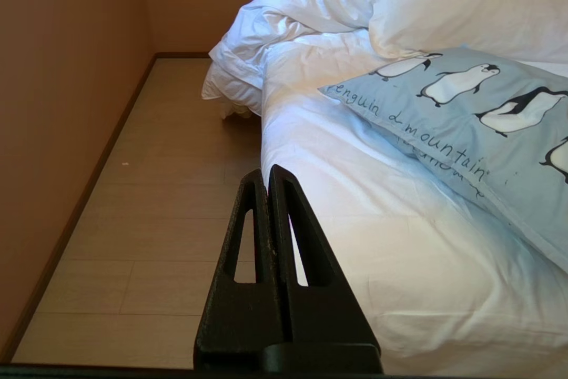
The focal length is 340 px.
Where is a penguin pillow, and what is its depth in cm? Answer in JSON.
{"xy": [470, 109], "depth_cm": 53.5}
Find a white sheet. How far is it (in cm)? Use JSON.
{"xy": [463, 295], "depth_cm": 45.6}
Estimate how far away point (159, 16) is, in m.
2.438
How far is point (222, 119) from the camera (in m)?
1.906
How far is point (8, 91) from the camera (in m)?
0.990
